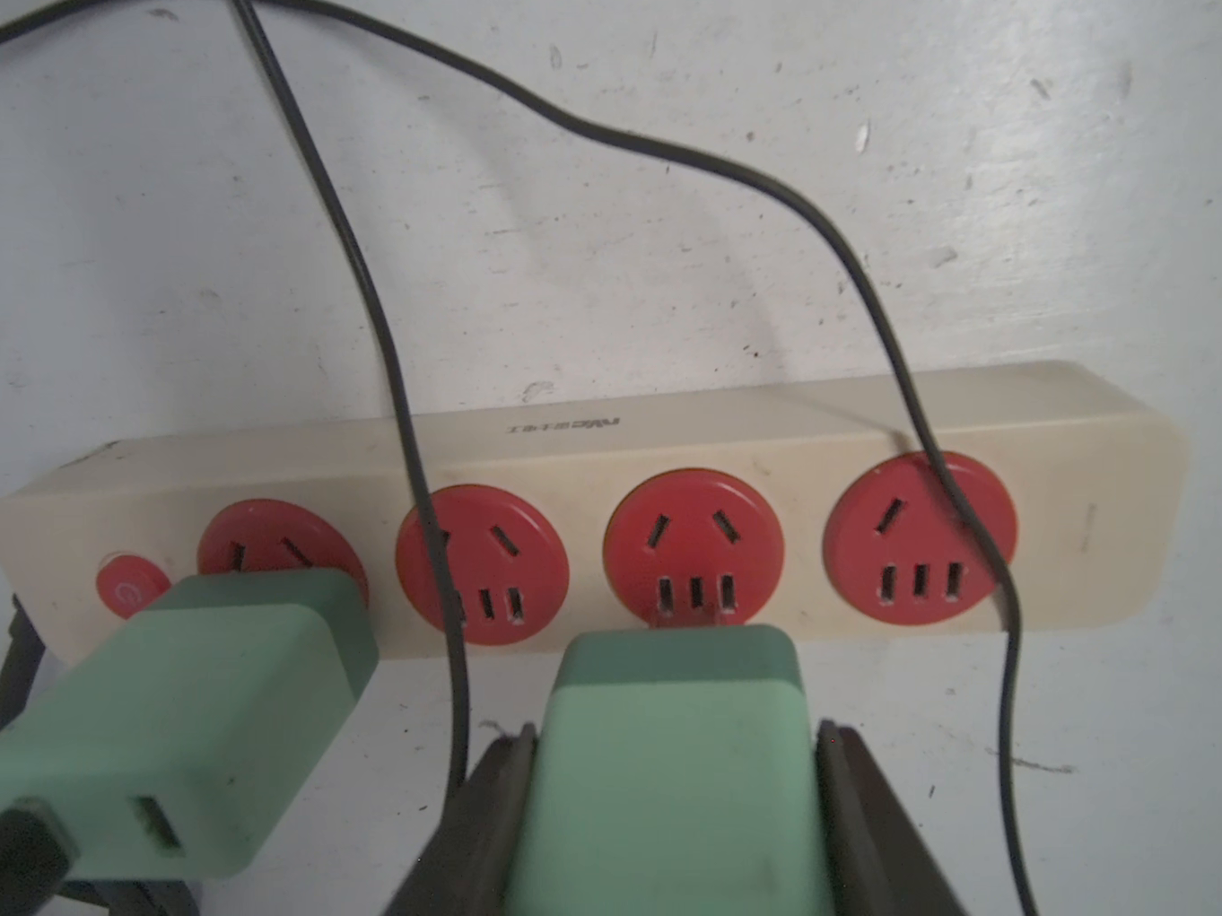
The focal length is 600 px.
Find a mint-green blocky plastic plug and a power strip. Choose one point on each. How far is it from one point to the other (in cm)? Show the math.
Mint-green blocky plastic plug: at (167, 749), depth ≈ 8.5 cm
Power strip: at (107, 528), depth ≈ 12.7 cm
Offset across the image ≈ 4.8 cm
Depth offset = 12.7 - 8.5 = 4.2 cm
Total distance = √(offset across the image² + depth offset²) = √(4.8² + 4.2²) = 6.4 cm
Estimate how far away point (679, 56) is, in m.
0.118
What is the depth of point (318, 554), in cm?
12.4
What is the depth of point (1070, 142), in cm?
11.9
